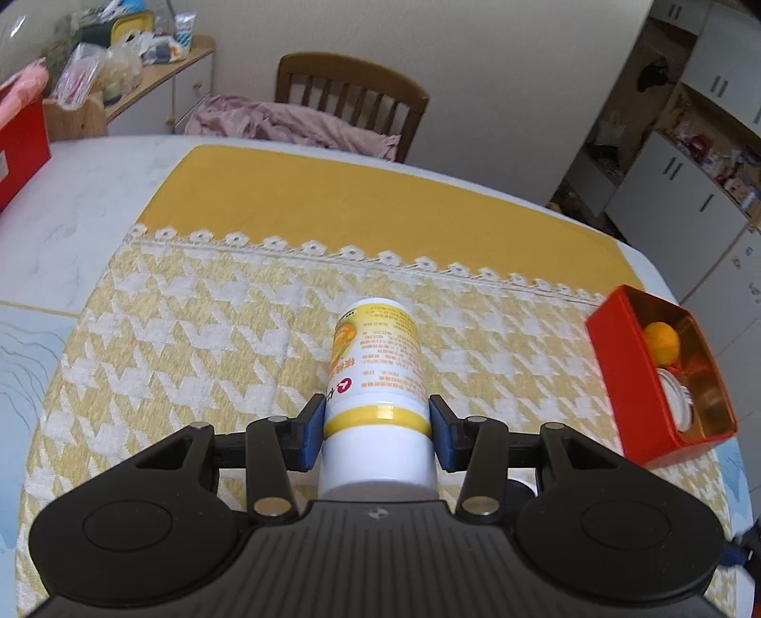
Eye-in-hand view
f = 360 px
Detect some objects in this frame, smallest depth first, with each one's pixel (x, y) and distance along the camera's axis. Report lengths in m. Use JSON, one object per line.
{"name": "white tube", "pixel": [377, 446], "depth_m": 0.109}
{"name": "red box", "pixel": [648, 434], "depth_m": 0.232}
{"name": "yellow patterned tablecloth", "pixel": [221, 306], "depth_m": 0.250}
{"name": "orange fruit", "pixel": [662, 342], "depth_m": 0.293}
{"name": "white cabinet", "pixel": [152, 114], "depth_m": 0.514}
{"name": "white cabinet", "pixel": [192, 84], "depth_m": 0.667}
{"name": "pink cloth", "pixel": [235, 116], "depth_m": 0.680}
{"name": "wooden chair", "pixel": [333, 70], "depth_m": 0.811}
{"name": "clear plastic bag", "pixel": [610, 131], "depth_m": 2.217}
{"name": "white cabinet", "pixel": [594, 188], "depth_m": 2.349}

